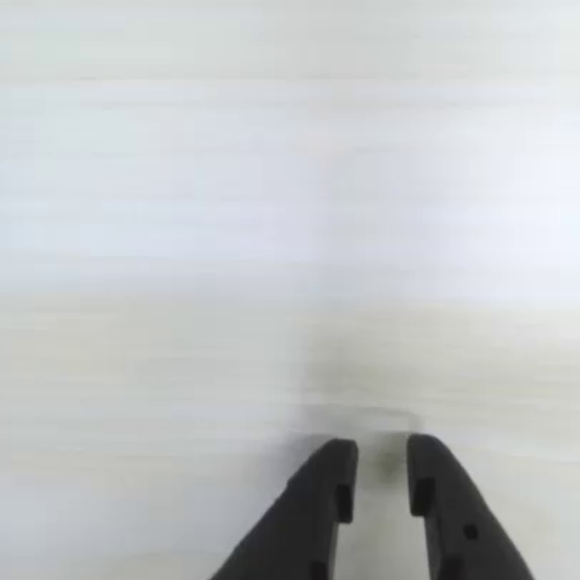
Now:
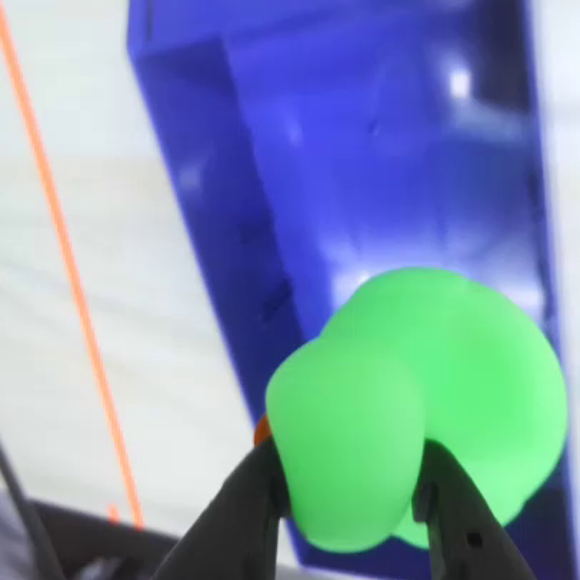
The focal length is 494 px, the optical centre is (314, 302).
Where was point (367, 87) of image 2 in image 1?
out of view
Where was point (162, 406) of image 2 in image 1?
out of view
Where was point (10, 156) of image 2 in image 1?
out of view
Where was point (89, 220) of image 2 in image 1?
out of view
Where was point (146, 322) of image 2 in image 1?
out of view
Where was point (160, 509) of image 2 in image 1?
out of view
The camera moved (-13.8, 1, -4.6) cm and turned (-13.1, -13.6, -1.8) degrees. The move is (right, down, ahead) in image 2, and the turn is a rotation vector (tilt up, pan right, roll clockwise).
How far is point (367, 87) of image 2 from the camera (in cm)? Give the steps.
Match in image 1: out of view, so can't triangulate
Depth by eye: about 18.0 cm
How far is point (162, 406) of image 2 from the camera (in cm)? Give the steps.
Match in image 1: out of view, so can't triangulate
Depth by eye: about 28.8 cm
